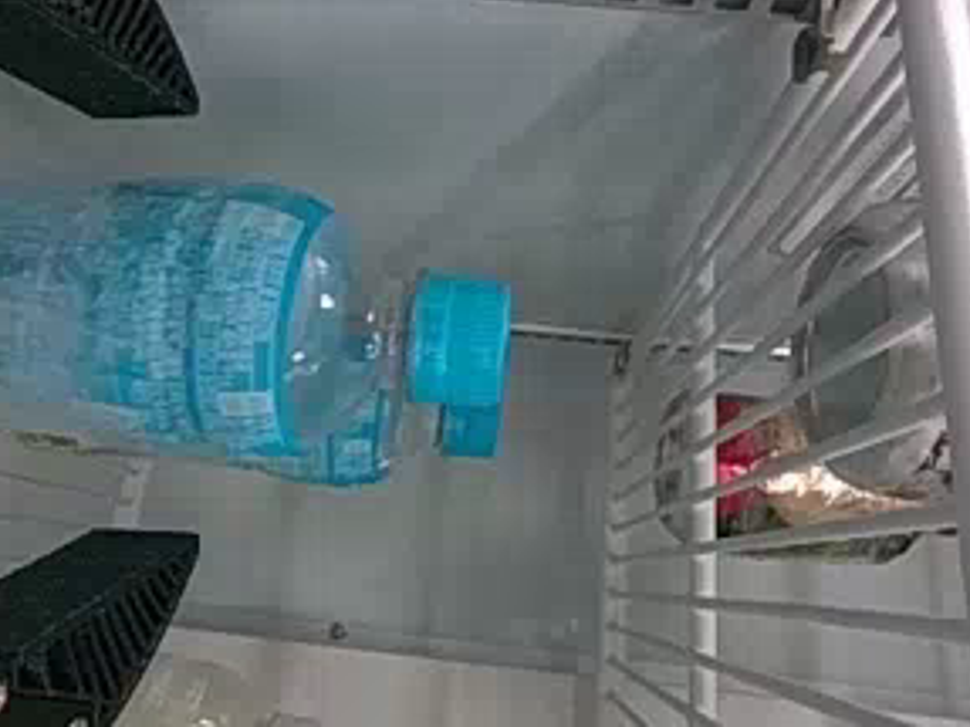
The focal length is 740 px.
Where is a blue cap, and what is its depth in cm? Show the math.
Pixel: (457, 343)
Endpoints: (452, 404), (465, 280)
Span in the image = √((465 - 452)² + (404 - 280)²) = 125 px
True span ≈ 2.9 cm
Distance = focal length · true span / span in the image = 740 · 2.9 / 125 = 17.2 cm
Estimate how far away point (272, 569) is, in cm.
43.9
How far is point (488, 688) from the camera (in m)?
0.403
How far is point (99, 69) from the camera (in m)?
0.154
